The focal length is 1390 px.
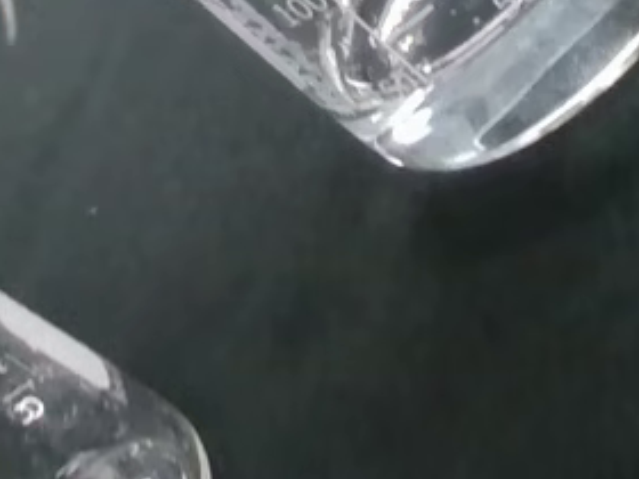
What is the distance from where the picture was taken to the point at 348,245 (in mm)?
212

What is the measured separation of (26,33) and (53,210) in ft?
0.373

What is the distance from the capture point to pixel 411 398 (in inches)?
7.08

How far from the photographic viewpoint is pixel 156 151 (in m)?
0.288

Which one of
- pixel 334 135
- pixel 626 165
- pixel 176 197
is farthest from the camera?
pixel 176 197

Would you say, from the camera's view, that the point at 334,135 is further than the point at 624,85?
Yes

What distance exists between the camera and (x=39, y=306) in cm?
28.8

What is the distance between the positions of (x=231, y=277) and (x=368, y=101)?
2.14 inches

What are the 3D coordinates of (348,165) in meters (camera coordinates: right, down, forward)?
(0.005, -0.012, 0.226)

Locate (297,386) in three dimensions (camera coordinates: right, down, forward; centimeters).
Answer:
(-0.3, 2.1, 20.0)

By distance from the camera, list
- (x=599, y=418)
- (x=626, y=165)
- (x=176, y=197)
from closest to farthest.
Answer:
(x=599, y=418), (x=626, y=165), (x=176, y=197)

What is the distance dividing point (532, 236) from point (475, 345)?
16 millimetres

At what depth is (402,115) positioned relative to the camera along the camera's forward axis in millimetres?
190

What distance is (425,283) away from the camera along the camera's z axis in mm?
192

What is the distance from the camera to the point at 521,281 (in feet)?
0.582

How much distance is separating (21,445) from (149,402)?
2.7 centimetres

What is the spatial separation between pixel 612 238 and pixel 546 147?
24mm

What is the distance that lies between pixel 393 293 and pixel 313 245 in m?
0.027

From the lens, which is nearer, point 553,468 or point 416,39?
point 553,468

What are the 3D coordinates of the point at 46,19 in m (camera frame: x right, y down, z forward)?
(-0.078, -0.063, 0.400)

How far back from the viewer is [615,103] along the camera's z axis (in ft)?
0.604

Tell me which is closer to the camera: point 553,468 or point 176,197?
point 553,468

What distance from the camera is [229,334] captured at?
0.224 meters
